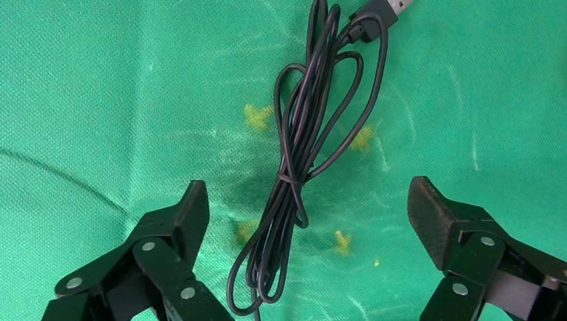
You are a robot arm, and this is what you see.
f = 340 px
(1) Is point (545, 42) at a shallower depth than point (5, 37)? Answer in JSON.
Solution: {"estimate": false}
(2) Range to point (378, 68) in cm? Answer in JSON.
Solution: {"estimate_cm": 17.0}
(3) Tell me which of point (400, 318) and point (11, 201) is more distant from the lens. Answer in JSON.
Solution: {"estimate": "point (400, 318)"}
(4) For this image, determine the depth of point (364, 217). Give it in cm. Answer in JSON.
Solution: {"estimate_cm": 19.2}
(5) Guess how far point (7, 316) is from the lens. Give it in cm. Answer in JSON.
Solution: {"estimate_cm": 17.3}
(6) Determine the distance from point (400, 318) to point (378, 68). Give it in cm. Answer in JSON.
Solution: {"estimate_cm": 15.3}
